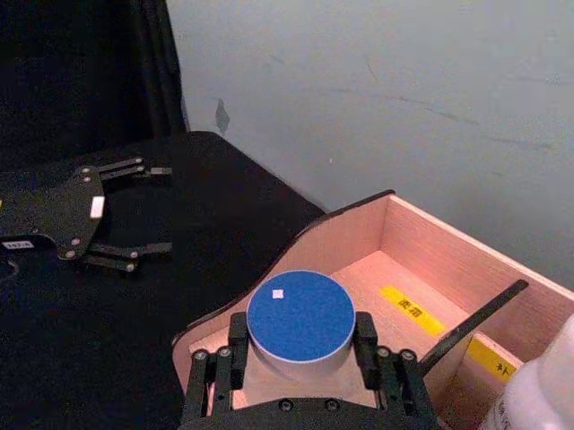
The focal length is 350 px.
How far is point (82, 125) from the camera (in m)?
0.774
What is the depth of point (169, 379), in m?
0.295
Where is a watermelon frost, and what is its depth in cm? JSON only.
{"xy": [300, 318], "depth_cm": 14.8}
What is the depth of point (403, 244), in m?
0.277
